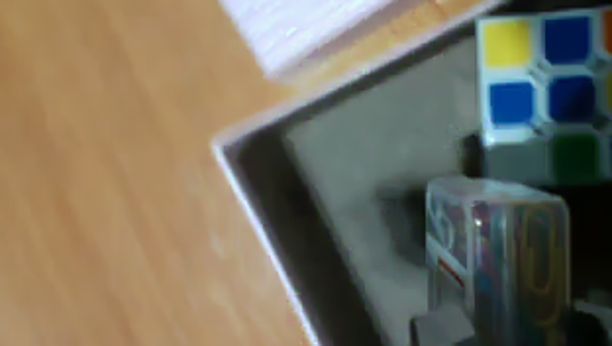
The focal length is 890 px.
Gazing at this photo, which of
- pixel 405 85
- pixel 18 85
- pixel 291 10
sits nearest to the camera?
pixel 291 10

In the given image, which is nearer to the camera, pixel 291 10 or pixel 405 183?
pixel 291 10

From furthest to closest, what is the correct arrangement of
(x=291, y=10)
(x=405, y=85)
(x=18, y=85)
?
(x=18, y=85)
(x=405, y=85)
(x=291, y=10)

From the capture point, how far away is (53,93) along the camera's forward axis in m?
0.383

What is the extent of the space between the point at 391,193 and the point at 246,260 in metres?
0.067

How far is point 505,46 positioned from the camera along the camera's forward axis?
1.057 ft

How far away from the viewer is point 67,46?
38.1cm

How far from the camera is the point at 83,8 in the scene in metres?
0.379

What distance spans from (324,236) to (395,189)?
0.035 metres

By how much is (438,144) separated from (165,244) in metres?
0.122

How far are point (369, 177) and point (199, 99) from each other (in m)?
0.079

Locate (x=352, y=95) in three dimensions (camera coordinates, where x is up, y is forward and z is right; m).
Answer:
(0.032, 0.364, 0.019)

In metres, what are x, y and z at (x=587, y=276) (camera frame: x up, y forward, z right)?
(-0.041, 0.349, 0.112)

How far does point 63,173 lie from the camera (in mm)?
384

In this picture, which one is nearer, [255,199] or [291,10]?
[291,10]

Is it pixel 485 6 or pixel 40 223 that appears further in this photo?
pixel 40 223

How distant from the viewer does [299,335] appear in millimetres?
375

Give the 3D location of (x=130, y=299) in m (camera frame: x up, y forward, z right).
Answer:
(-0.053, 0.384, -0.074)

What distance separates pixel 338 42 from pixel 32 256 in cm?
16.1

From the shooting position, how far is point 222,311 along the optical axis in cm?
37.9

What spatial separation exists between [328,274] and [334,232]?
1.7 centimetres

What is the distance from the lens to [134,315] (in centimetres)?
38.4

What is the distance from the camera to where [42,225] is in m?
0.386
